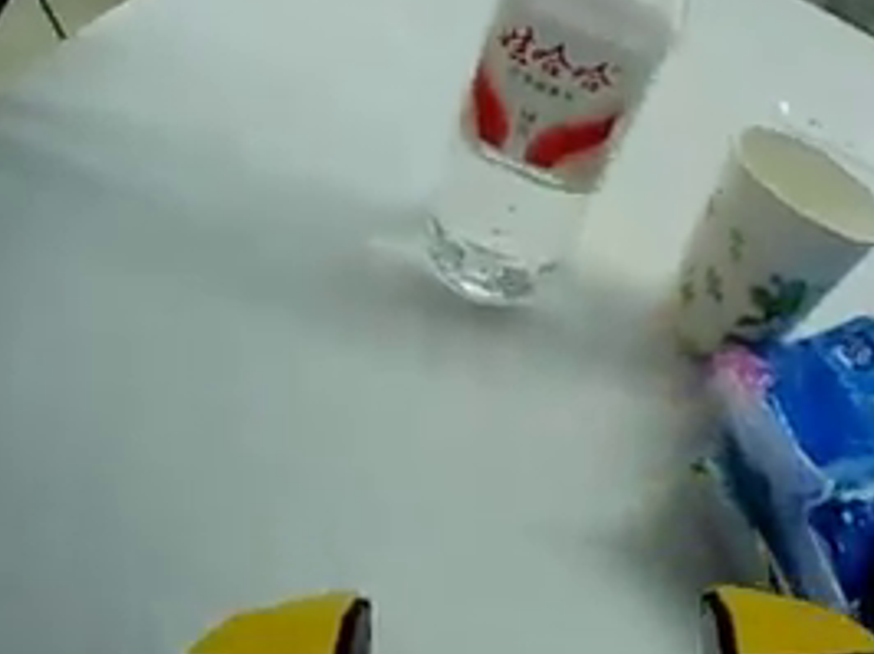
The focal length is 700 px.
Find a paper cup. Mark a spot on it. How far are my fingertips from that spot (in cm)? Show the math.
Where the fingertips would meet: at (522, 564), depth ≈ 12.4 cm
Paper cup: at (767, 241), depth ≈ 23.3 cm
Ahead = object depth - fingertip depth = 23.3 - 12.4 = 10.9 cm
Right of the fingertips ≈ 8.3 cm
Down from the fingertips ≈ -6.9 cm
Total distance = √(ahead² + right² + down²) = √(10.9² + 8.3² + (-6.9)²) = 15.3 cm
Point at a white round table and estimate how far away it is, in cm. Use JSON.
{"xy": [119, 399], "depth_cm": 17.7}
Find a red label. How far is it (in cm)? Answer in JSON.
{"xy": [540, 103], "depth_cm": 19.8}
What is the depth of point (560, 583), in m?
0.19
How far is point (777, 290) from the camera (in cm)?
24.5
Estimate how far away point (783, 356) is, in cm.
25.4
